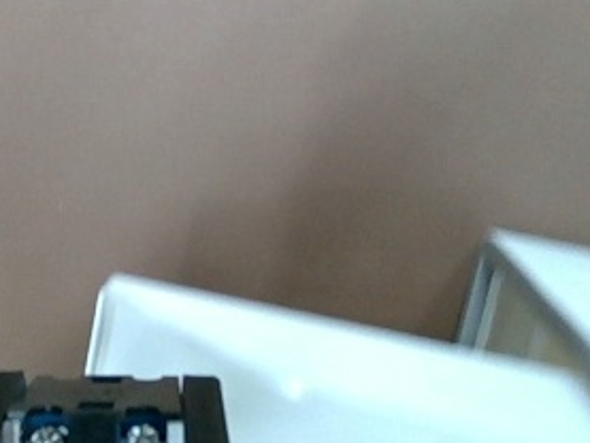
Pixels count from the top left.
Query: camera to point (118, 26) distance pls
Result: about 16.2 inches
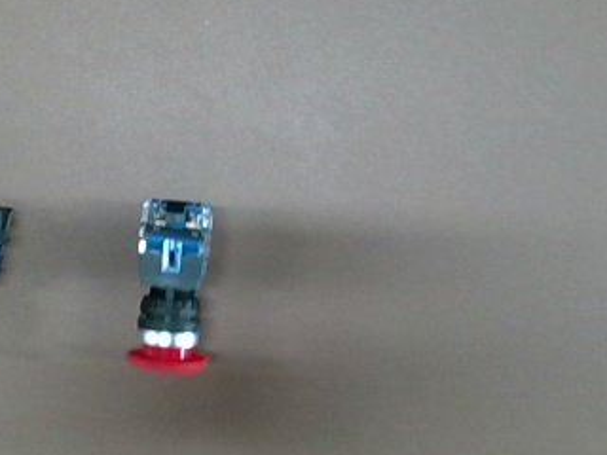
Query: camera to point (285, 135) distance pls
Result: about 14.1 inches
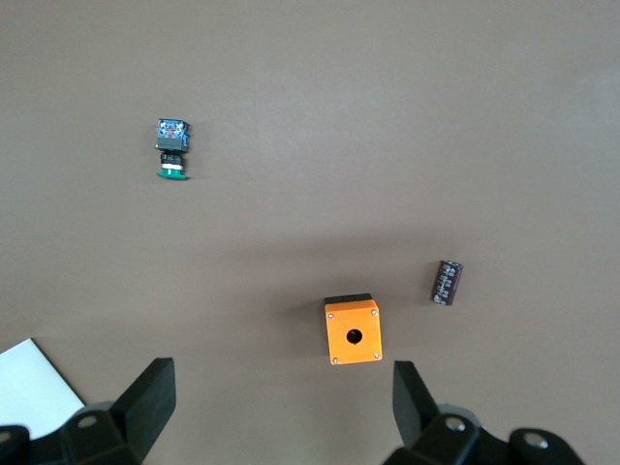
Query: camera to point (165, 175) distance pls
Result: about 20.0 inches
